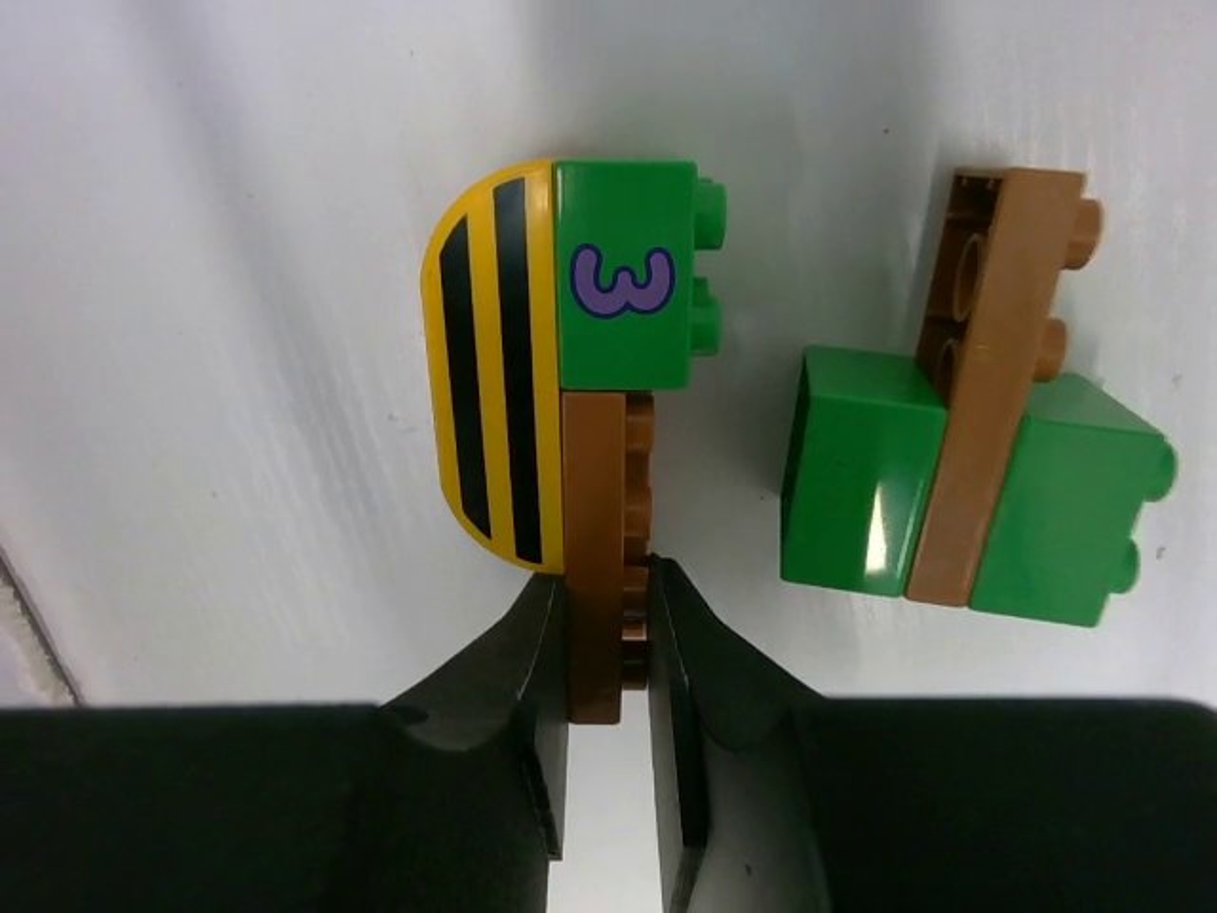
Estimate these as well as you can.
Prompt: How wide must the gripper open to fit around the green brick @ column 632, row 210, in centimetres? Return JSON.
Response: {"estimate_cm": 1.8}

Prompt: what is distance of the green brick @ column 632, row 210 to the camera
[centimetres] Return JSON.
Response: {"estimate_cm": 9.9}

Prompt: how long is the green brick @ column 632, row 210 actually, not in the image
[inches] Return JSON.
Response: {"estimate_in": 1.2}

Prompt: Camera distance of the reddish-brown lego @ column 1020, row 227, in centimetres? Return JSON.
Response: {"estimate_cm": 9.4}

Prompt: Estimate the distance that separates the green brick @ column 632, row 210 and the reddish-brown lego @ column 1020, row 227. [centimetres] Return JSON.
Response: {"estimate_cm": 5.0}

